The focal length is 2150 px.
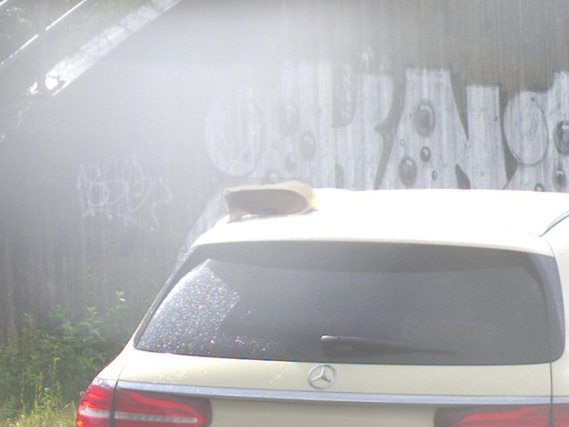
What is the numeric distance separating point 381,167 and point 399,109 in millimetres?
545

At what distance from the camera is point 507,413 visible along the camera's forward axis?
5770 mm

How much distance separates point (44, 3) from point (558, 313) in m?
11.3

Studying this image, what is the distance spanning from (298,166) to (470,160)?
2272 millimetres

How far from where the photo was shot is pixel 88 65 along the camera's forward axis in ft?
50.3

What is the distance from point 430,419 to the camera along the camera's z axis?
5.84m

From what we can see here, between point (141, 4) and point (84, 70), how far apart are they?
1096 millimetres

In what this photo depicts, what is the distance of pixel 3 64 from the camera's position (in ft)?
50.9

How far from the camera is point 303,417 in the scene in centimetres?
587

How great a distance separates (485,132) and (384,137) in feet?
4.42

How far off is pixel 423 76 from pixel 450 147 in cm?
69

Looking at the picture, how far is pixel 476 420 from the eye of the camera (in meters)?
5.77

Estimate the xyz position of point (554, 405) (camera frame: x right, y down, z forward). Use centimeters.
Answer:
(73, 52, 578)

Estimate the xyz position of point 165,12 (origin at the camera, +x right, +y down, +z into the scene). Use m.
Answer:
(-0.88, -1.49, 16.07)

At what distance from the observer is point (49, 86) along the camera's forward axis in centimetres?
1541

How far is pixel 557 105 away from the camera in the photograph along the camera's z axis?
1932 centimetres

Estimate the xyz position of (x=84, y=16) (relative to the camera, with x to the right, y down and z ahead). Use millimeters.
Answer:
(-1526, -1496, 16536)

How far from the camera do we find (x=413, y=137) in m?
17.8
